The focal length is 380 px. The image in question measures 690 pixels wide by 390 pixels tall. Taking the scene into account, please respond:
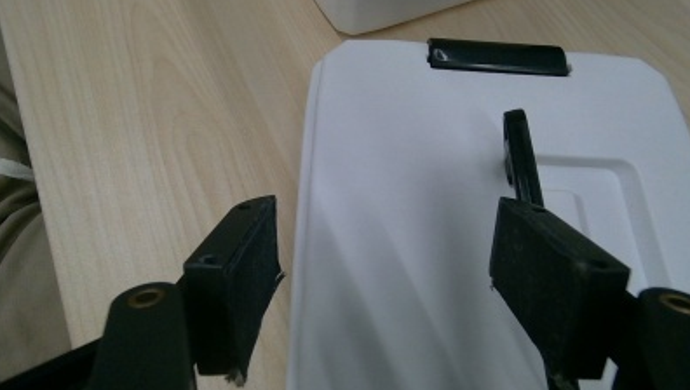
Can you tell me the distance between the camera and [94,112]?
0.19 meters

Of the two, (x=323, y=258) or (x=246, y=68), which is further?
(x=246, y=68)

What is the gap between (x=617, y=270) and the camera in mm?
66

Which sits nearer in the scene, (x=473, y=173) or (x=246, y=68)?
(x=473, y=173)

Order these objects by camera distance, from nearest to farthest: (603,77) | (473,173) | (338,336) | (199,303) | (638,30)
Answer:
(199,303), (338,336), (473,173), (603,77), (638,30)

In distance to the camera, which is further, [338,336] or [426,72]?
[426,72]

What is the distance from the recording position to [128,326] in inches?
2.35

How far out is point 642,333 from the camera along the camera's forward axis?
0.199 ft

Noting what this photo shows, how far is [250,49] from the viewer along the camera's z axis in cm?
21.2

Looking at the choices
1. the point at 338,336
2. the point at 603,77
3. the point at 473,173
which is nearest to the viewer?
the point at 338,336

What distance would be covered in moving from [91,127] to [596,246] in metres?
0.21

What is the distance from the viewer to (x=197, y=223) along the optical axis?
174 millimetres

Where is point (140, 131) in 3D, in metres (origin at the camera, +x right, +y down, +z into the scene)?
(-0.102, -0.032, 0.189)

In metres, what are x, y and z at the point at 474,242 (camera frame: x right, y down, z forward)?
(0.051, 0.019, 0.149)

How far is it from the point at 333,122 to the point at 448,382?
0.362ft

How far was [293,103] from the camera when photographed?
20.0cm

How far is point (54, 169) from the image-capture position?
18.0 cm

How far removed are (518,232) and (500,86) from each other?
111 millimetres

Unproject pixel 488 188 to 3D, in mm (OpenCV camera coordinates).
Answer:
(60, -3, 157)

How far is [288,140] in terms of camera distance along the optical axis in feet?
0.63

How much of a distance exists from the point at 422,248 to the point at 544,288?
0.228ft

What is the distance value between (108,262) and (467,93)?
177 mm

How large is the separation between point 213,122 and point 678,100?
0.26 m
